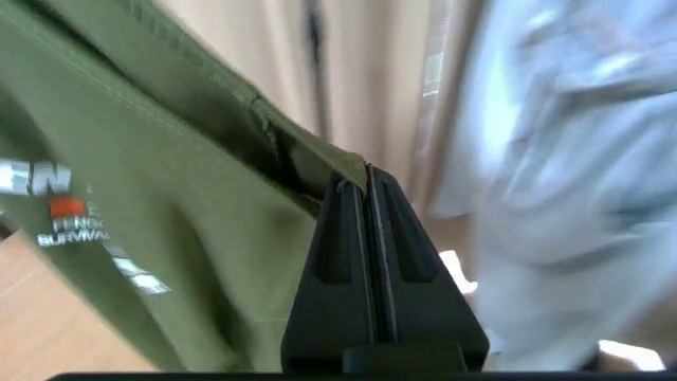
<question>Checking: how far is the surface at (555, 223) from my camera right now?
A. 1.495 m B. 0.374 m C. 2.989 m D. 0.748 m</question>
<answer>B. 0.374 m</answer>
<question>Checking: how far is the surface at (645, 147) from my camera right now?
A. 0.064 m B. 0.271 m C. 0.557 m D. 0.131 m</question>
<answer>B. 0.271 m</answer>
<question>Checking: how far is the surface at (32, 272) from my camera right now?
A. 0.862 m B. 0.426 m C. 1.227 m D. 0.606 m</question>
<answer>C. 1.227 m</answer>
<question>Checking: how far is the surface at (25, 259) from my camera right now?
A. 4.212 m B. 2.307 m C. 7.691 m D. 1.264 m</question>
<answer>D. 1.264 m</answer>
